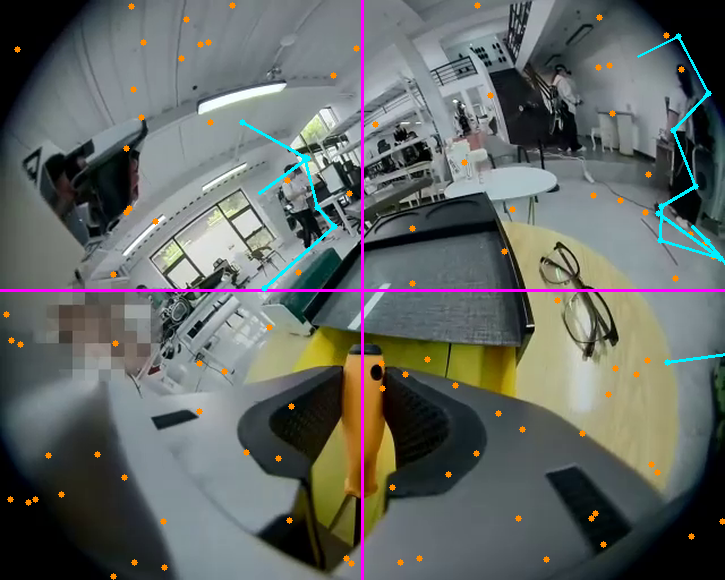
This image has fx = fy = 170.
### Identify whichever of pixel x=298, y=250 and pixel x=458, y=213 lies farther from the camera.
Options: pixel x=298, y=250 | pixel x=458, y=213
pixel x=298, y=250

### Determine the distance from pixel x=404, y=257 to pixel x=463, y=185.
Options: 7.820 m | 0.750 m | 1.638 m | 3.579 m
0.750 m

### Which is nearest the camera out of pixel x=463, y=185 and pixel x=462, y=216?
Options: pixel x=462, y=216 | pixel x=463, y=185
pixel x=462, y=216

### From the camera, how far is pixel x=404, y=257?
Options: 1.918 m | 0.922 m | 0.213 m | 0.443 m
0.213 m

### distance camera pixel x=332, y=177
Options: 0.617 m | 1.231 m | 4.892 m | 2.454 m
2.454 m

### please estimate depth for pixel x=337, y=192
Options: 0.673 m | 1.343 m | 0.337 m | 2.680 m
2.680 m

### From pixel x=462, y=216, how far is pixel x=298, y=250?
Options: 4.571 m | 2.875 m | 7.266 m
4.571 m

